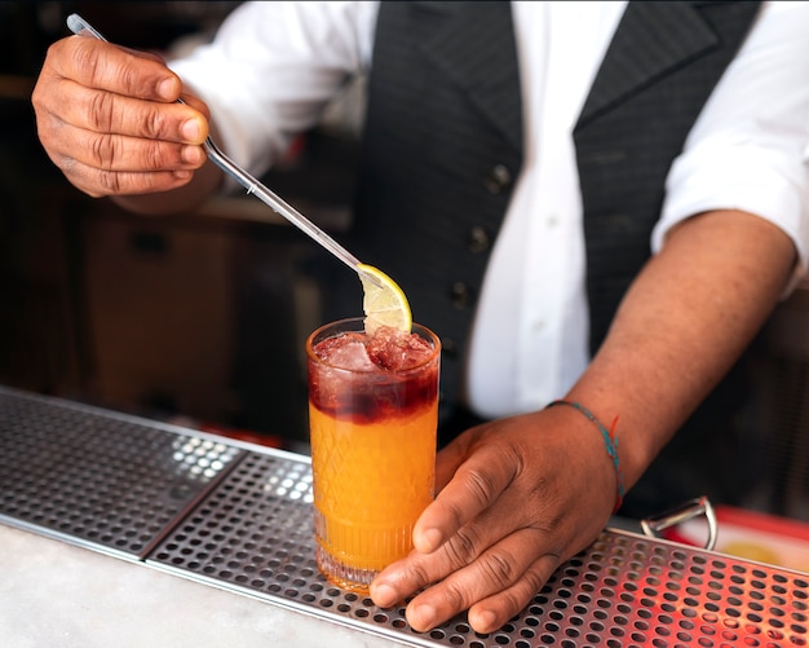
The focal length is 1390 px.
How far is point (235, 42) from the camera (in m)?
1.121
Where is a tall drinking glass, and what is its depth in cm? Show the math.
Position in the image: (368, 445)
Opposite edges: (361, 590), (376, 334)
Apparent size = √((376 - 361)² + (590 - 334)²) = 256 px
True size ≈ 13.6 cm
Distance from the camera = focal length · true size / apparent size = 1390 · 13.6 / 256 = 73.8 cm
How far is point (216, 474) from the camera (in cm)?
86.5
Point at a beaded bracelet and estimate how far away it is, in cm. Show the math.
Position in the image: (606, 441)
Opposite edges: (574, 401), (623, 499)
Apparent size = √((623 - 574)² + (499 - 401)²) = 110 px
True size ≈ 6.6 cm
Distance from the camera = focal length · true size / apparent size = 1390 · 6.6 / 110 = 83.4 cm
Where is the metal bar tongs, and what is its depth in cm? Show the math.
Position in the image: (246, 176)
Opposite edges: (67, 18), (365, 274)
Apparent size = √((365 - 67)² + (274 - 18)²) = 393 px
True size ≈ 21.2 cm
Distance from the camera = focal length · true size / apparent size = 1390 · 21.2 / 393 = 75.0 cm
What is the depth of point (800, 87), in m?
0.987
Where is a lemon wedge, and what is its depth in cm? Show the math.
Position in the image: (383, 302)
Opposite edges: (362, 264), (399, 330)
Apparent size = √((399 - 362)² + (330 - 264)²) = 76 px
True size ≈ 4.2 cm
Distance from the camera = focal length · true size / apparent size = 1390 · 4.2 / 76 = 76.8 cm
